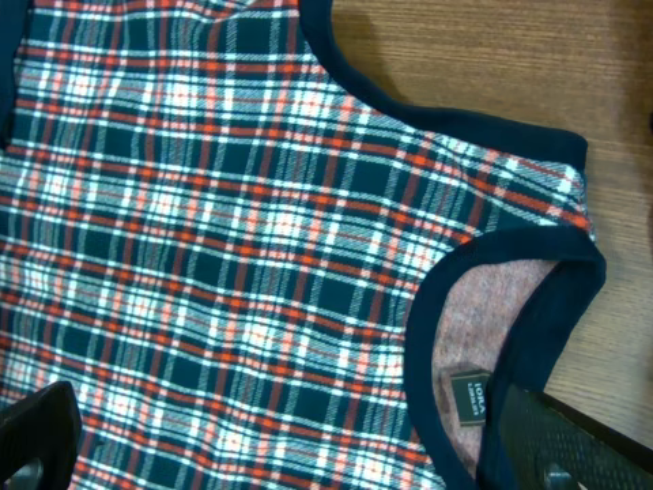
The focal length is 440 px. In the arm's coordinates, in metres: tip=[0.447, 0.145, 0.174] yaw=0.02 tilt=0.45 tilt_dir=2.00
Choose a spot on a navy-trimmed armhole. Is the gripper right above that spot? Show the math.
Navy-trimmed armhole: pixel (10, 25)
Going straight down, the gripper lands at: (356, 297)
Offset right in the picture ~ -0.252 m
Offset up in the picture ~ 0.188 m
Picture right, in the arm's axes = (cos(yaw), sin(yaw)) = (cos(0.02), sin(0.02)) = (1.000, 0.020)
Picture up, in the arm's axes = (-sin(yaw), cos(yaw)) = (-0.020, 1.000)
Move = offset right * picture right + offset up * picture up = -0.252 * (1.000, 0.020) + 0.188 * (-0.020, 1.000) = (-0.256, 0.183) m
New position = tip + move = (0.447, 0.145) + (-0.256, 0.183) = (0.191, 0.328) m
Length of the move = sqrt((-0.256)**2 + 0.183**2) = 0.315 m
Lined up (within 0.02 m)? 0.315 >= 0.02, so no
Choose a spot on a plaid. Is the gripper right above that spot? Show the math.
Plaid: pixel (200, 232)
Going straight down, the gripper lands at: (356, 297)
Offset right in the picture ~ -0.103 m
Offset up in the picture ~ 0.039 m
Picture right, in the arm's axes = (cos(yaw), sin(yaw)) = (cos(0.02), sin(0.02)) = (1.000, 0.020)
Picture up, in the arm's axes = (-sin(yaw), cos(yaw)) = (-0.020, 1.000)
Move = offset right * picture right + offset up * picture up = -0.103 * (1.000, 0.020) + 0.039 * (-0.020, 1.000) = (-0.104, 0.037) m
New position = tip + move = (0.447, 0.145) + (-0.104, 0.037) = (0.343, 0.182) m
Length of the move = sqrt((-0.104)**2 + 0.037**2) = 0.110 m
Lined up (within 0.02 m)? 0.110 >= 0.02, so no
